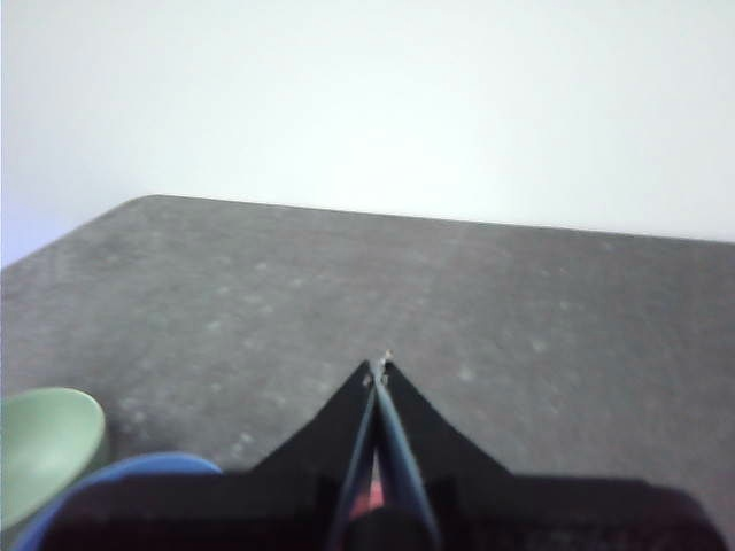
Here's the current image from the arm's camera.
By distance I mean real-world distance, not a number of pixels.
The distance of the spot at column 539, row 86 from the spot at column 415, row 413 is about 27in.
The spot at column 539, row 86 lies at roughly 27in from the camera.
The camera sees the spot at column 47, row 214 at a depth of 45in.
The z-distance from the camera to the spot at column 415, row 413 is 4in.
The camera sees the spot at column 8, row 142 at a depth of 44in.
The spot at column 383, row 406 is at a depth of 4in.
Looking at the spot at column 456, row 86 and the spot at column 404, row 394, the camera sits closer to the spot at column 404, row 394.
